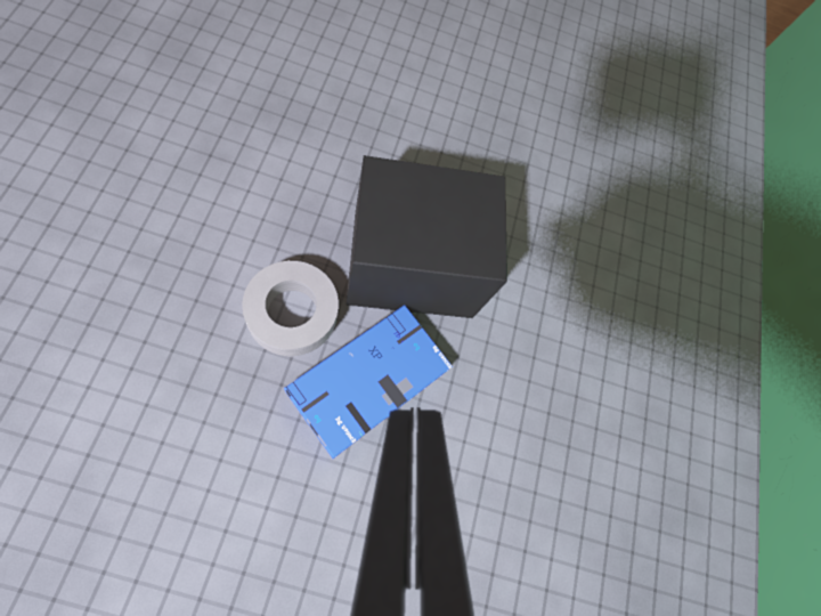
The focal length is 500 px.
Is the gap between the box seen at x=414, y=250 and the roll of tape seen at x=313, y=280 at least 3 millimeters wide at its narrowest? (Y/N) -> Y.
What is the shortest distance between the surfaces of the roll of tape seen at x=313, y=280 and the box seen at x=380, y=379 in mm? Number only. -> 12
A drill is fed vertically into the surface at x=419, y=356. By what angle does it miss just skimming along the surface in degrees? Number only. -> 90
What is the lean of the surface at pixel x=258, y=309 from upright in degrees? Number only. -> 89
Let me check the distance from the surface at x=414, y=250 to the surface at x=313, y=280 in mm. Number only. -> 78
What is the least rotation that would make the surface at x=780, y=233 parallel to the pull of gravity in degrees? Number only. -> 0
